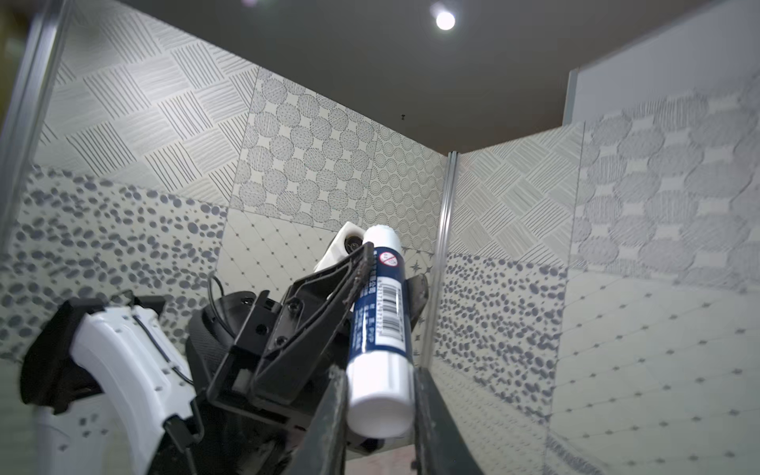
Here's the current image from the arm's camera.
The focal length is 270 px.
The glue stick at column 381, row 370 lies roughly 1.6 cm from the fingertips.
